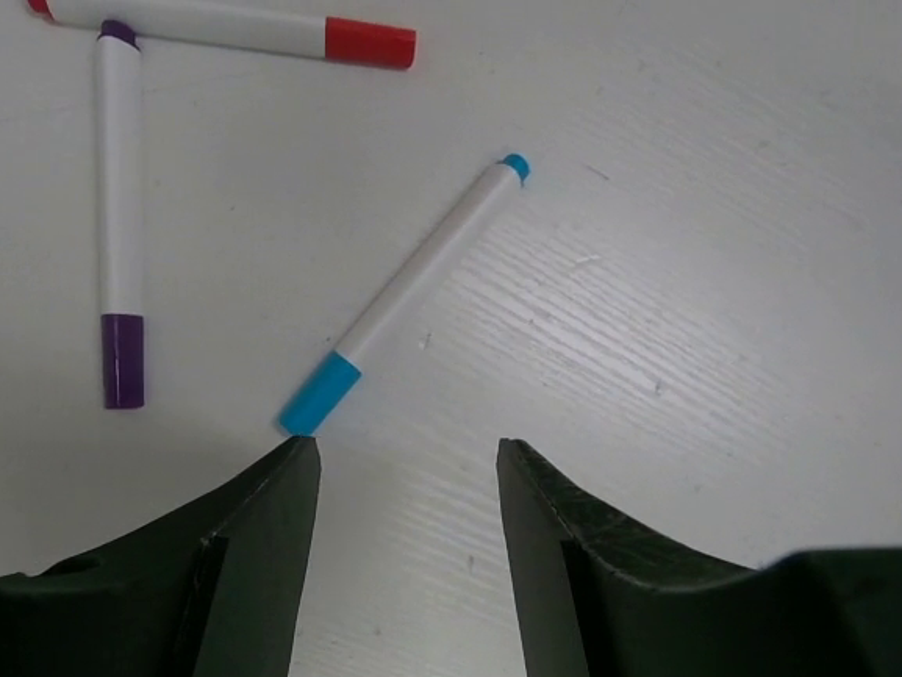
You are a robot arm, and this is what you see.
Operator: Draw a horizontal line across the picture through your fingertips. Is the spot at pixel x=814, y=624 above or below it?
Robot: Below
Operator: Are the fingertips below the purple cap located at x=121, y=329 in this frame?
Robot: Yes
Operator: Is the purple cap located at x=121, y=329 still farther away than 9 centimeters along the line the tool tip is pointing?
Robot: No
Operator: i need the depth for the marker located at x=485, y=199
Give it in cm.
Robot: 21.2
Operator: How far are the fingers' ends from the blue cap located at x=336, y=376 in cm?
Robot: 5.9
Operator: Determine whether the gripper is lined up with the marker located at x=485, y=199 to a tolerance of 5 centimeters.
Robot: Yes
